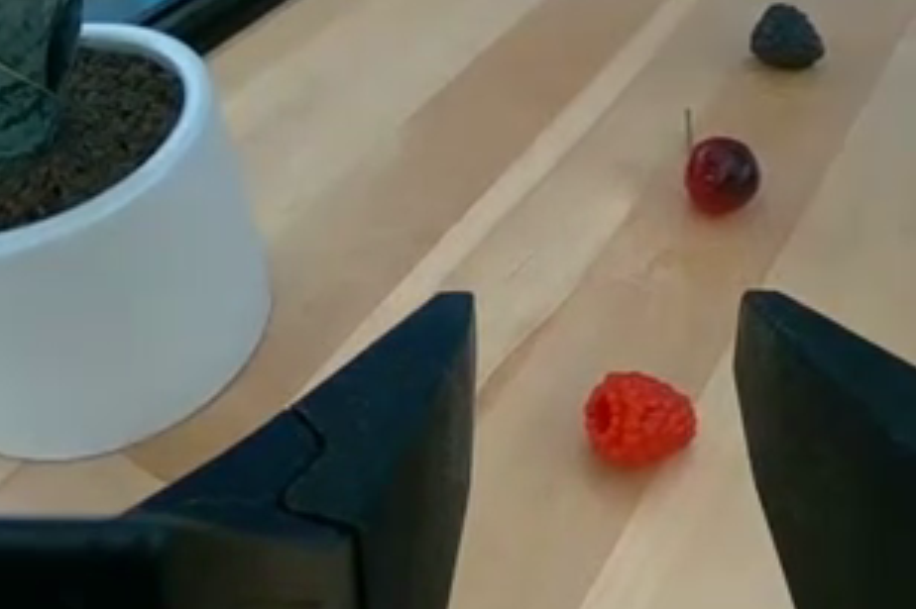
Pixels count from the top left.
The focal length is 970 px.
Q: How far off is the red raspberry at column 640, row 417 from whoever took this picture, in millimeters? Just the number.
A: 229
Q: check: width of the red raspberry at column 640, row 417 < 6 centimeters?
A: yes
